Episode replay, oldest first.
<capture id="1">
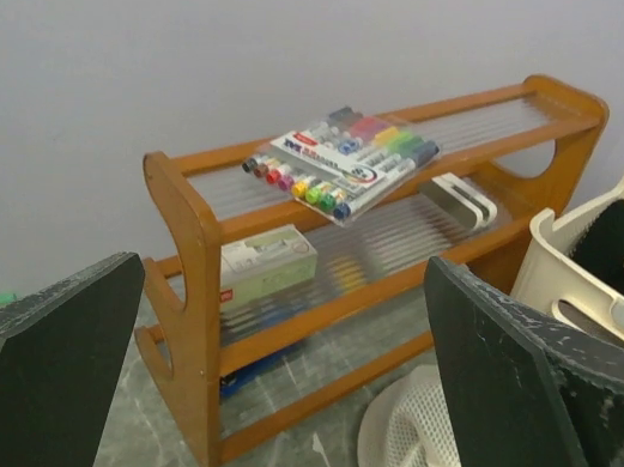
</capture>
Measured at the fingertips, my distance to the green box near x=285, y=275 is 13 inches.
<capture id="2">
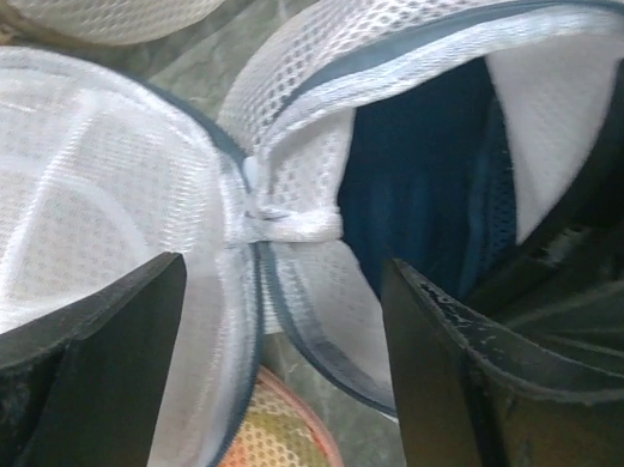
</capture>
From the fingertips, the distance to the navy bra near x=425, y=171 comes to 4 inches.
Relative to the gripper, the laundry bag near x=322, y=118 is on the right.
